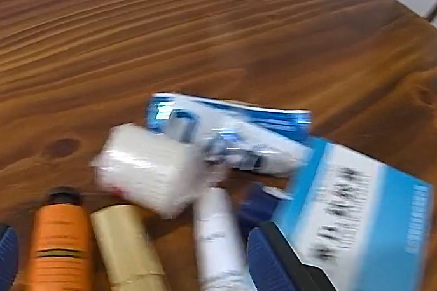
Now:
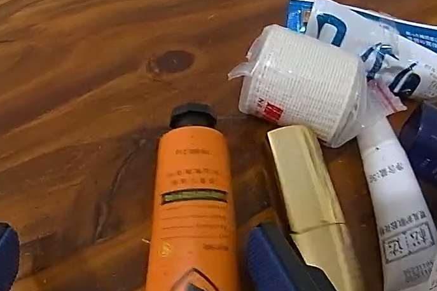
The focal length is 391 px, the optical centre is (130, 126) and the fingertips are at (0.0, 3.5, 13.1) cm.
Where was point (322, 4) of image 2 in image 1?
[177, 102]
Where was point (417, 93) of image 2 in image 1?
[263, 170]
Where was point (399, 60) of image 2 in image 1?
[244, 143]
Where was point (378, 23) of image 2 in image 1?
[228, 113]
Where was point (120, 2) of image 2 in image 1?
[30, 95]
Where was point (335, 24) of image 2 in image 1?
[186, 117]
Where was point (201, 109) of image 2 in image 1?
[68, 191]
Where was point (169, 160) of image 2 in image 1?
[42, 228]
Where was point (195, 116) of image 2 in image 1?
[64, 196]
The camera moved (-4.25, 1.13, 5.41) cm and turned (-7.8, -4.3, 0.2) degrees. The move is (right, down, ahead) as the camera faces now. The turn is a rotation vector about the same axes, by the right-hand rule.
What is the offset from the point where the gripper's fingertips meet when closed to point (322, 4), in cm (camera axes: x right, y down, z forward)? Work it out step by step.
In image 1: (177, 102)
Lens distortion: too large to triangulate
Depth ~ 15.0 cm
Right of the camera ~ 8.4 cm
Down from the camera ~ -5.3 cm
Offset = (right, down, depth) - fingertips = (8.4, -5.3, 15.0) - (0.0, 3.5, 13.1) = (8.4, -8.8, 1.9) cm
Between the fingers? no
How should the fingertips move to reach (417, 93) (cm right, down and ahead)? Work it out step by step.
In image 1: (263, 170)
Lens distortion: too large to triangulate
Depth ~ 14.3 cm
Right of the camera ~ 13.1 cm
Down from the camera ~ -1.5 cm
Offset = (right, down, depth) - fingertips = (13.1, -1.5, 14.3) - (0.0, 3.5, 13.1) = (13.1, -5.0, 1.2) cm
Between the fingers? no
